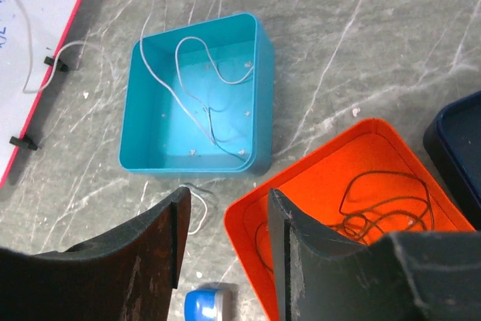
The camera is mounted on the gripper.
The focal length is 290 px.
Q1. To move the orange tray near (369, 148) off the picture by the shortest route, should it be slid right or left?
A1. right

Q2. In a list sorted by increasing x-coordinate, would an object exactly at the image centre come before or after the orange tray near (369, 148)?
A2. before

